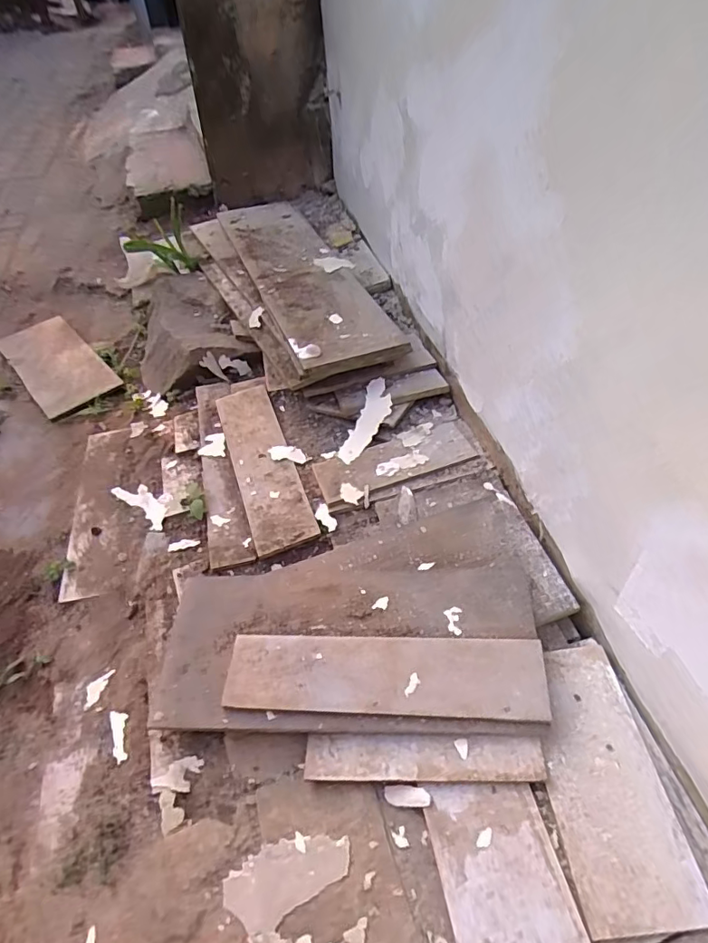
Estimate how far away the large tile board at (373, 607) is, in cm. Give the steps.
Endpoints: (155, 678), (545, 671)
Actual span: about 38.1 cm
Apparent span = sqrt((545 - 155)^2 + (678 - 671)^2) = 390 px
Focal length: about 520 px
Distance from the camera = focal length * actual span / apparent span = 520 * 38.1 / 390 = 50.8 cm
